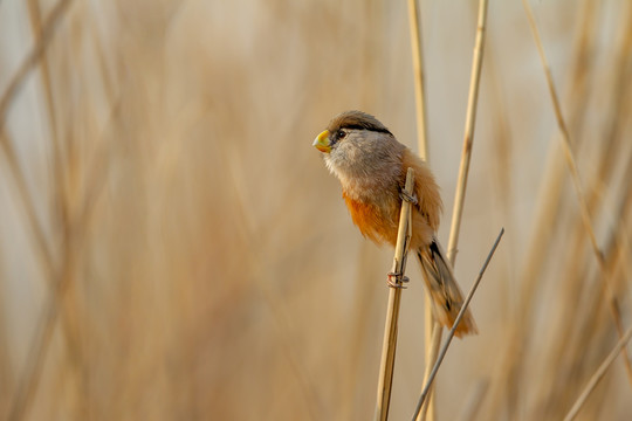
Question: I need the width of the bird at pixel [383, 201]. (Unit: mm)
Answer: 51

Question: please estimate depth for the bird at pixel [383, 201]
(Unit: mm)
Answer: 513

